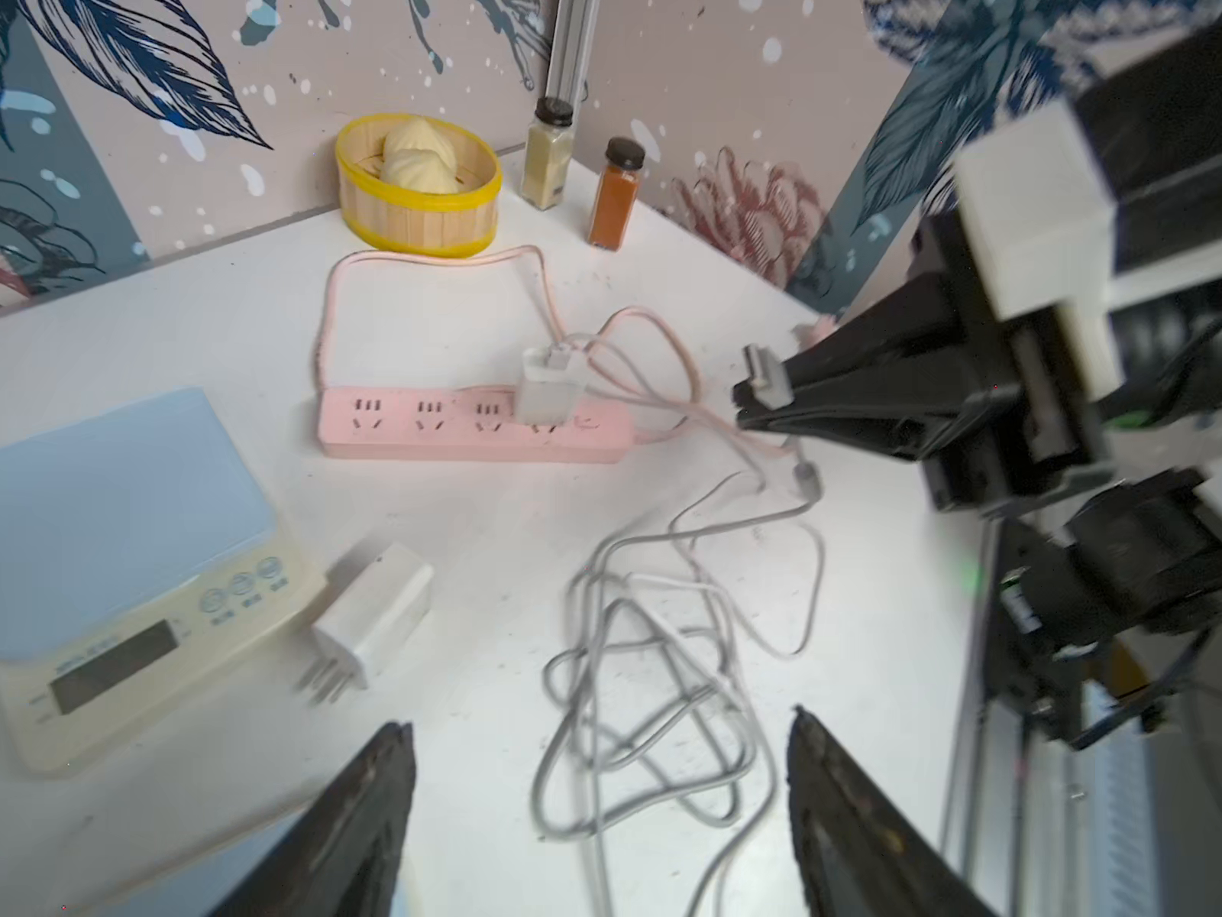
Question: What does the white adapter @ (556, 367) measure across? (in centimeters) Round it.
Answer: 5 cm

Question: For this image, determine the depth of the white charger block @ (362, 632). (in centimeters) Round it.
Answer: 26 cm

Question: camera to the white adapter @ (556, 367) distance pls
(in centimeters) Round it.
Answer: 35 cm

